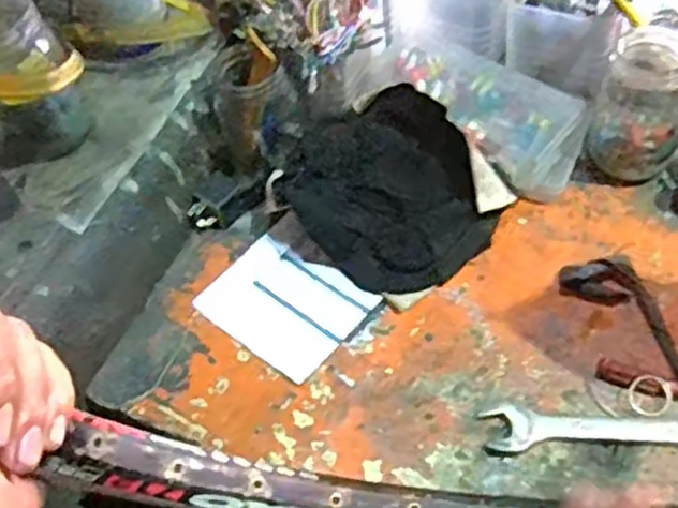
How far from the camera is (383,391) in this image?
1.733 ft

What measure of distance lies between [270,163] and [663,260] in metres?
0.297

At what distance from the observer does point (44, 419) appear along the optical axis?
0.295 metres

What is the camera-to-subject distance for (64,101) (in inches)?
22.02

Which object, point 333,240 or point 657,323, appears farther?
point 333,240

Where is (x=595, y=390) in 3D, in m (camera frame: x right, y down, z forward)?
(0.165, 0.088, 0.512)

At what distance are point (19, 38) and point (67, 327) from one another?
7.38 inches

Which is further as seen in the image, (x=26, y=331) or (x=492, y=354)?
(x=492, y=354)

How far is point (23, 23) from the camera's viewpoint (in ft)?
1.645

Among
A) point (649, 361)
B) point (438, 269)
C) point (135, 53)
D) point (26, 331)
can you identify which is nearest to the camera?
point (26, 331)

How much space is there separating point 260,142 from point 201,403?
0.200m

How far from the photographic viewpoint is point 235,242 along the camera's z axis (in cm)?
61.9

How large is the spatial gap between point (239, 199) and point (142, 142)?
0.086 metres

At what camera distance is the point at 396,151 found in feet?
1.996

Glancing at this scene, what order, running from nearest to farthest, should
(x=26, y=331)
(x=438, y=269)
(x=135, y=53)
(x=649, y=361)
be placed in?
(x=26, y=331) < (x=649, y=361) < (x=438, y=269) < (x=135, y=53)

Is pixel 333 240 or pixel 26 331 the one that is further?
pixel 333 240

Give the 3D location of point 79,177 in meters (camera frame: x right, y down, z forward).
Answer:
(-0.184, -0.055, 0.572)

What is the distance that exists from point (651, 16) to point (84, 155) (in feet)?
1.484

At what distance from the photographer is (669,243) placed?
1.863 ft

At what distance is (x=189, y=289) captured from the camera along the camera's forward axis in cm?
59.4

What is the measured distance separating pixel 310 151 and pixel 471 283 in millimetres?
160

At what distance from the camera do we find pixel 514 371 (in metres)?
0.525

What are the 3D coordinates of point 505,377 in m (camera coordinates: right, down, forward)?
(0.109, 0.081, 0.523)
